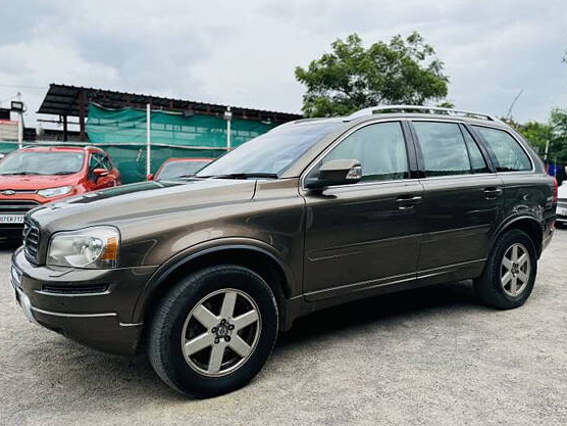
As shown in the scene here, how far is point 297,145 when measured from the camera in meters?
3.42

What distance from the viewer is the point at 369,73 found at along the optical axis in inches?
950

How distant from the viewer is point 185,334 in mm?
2589

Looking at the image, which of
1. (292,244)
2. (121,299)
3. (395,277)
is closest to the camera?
(121,299)

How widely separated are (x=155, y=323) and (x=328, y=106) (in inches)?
895

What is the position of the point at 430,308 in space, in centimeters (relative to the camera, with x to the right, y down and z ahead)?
(132, 85, 434)

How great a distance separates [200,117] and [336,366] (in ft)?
56.9

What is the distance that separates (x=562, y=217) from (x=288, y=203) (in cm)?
889

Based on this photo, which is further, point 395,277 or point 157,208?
point 395,277

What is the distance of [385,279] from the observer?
11.3 feet

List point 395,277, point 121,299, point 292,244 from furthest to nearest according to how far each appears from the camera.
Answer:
point 395,277 > point 292,244 > point 121,299

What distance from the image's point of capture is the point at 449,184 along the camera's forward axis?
3.72 m

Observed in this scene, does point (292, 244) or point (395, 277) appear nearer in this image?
point (292, 244)

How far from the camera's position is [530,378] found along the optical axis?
2885 mm

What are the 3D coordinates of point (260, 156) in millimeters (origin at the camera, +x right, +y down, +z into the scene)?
(-167, -412, 3581)

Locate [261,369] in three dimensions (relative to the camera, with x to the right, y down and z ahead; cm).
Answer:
(-13, 94, 296)

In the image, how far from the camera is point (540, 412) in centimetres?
250

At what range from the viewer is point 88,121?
16839 mm

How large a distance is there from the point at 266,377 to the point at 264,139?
6.14ft

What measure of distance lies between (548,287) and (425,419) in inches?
132

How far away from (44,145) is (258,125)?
482 inches

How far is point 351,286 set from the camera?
3.27 meters

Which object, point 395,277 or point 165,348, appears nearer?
point 165,348
